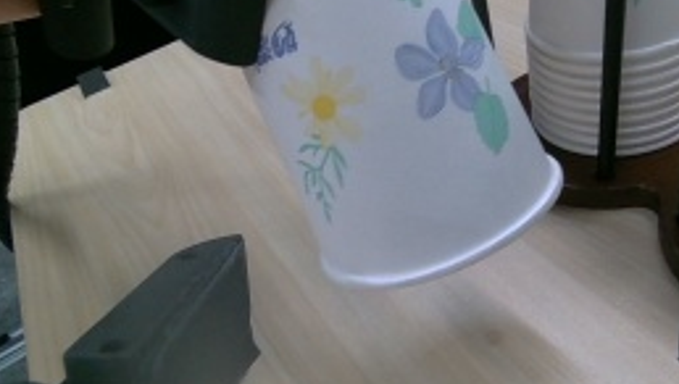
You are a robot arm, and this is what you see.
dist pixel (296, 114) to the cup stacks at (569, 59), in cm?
Approximately 12.6 cm.

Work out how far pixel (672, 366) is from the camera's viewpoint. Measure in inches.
Approximately 6.3 in.

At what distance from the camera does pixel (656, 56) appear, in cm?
Approximately 19.4 cm.

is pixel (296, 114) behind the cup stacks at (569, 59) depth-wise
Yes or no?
No.

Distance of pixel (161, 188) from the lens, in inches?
Approximately 12.9 in.

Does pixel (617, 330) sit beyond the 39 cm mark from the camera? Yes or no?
No.

